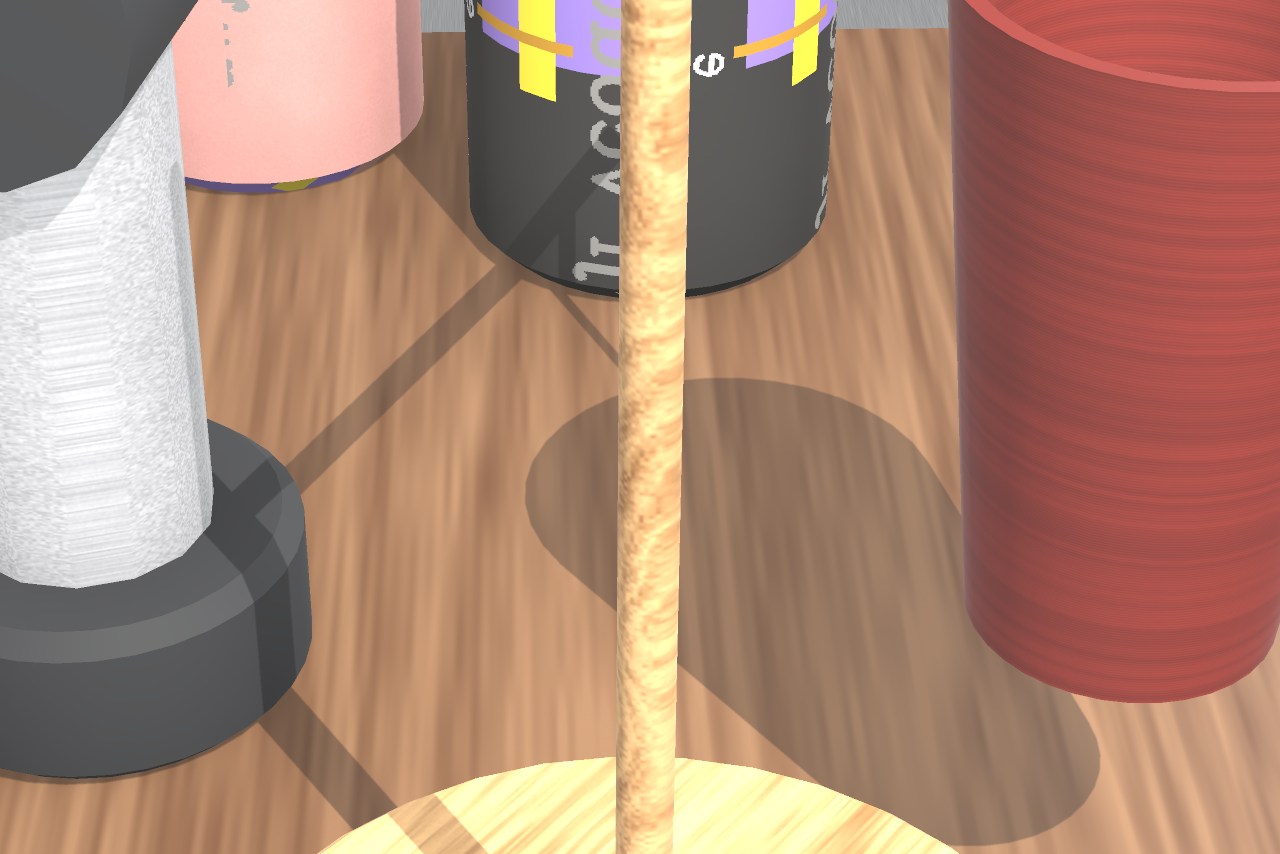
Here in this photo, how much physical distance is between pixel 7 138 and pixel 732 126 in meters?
0.225

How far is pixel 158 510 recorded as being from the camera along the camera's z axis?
0.520m

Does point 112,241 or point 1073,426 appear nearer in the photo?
point 1073,426

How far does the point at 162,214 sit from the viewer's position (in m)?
0.493

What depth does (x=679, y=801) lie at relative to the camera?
0.506 meters

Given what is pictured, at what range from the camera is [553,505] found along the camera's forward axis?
1.977 feet

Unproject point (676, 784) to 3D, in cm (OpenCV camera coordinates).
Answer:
(0.7, 6.4, 50.9)

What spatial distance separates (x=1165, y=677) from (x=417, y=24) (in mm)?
336

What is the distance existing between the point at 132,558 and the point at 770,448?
6.26 inches

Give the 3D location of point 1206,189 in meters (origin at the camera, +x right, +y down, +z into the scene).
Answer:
(0.077, -0.032, 0.385)

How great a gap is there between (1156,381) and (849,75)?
370 mm

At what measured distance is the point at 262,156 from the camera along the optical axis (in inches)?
27.49

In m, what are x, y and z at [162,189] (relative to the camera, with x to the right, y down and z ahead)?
(-0.083, -0.041, 0.491)

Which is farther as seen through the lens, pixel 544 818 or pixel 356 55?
pixel 356 55

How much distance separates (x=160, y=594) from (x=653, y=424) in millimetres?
168

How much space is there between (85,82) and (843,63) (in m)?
0.358

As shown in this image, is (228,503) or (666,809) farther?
(228,503)

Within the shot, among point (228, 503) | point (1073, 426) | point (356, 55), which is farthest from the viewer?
point (356, 55)

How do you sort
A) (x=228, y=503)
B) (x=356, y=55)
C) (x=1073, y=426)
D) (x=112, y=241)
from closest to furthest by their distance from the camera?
(x=1073, y=426) < (x=112, y=241) < (x=228, y=503) < (x=356, y=55)

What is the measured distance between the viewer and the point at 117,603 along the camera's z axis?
20.36 inches

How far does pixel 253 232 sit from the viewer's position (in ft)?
2.280

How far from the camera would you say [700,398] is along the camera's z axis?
63.7 cm

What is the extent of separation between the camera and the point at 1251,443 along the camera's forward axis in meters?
0.416
